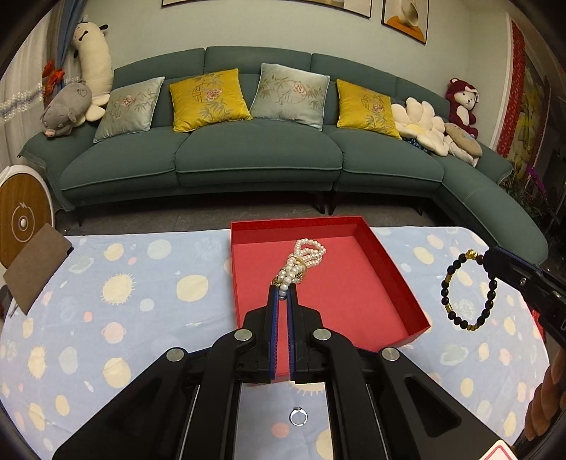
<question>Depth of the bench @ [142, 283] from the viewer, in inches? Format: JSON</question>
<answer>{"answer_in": 11.4}</answer>
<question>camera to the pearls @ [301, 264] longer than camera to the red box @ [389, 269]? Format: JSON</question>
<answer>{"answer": false}</answer>
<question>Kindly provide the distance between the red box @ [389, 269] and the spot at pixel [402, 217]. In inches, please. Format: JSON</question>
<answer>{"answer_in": 42.2}</answer>
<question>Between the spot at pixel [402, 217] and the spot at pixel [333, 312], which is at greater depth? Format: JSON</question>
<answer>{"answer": "spot at pixel [402, 217]"}</answer>
